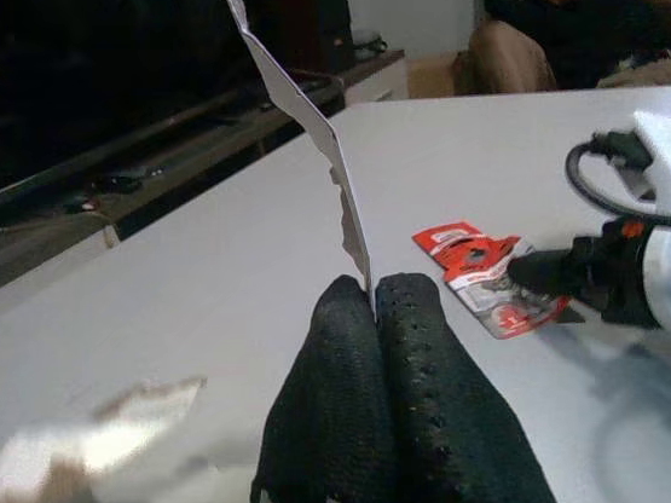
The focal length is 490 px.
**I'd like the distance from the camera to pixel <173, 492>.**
I'd say 26.0 centimetres.

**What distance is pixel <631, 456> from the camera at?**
Roughly 23.0 centimetres.

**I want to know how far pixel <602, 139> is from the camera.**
25.1 centimetres, roughly.

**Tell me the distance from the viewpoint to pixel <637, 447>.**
Maybe 23.3 centimetres.

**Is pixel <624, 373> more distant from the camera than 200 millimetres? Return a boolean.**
True

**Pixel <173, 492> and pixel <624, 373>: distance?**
approx 25.5 centimetres

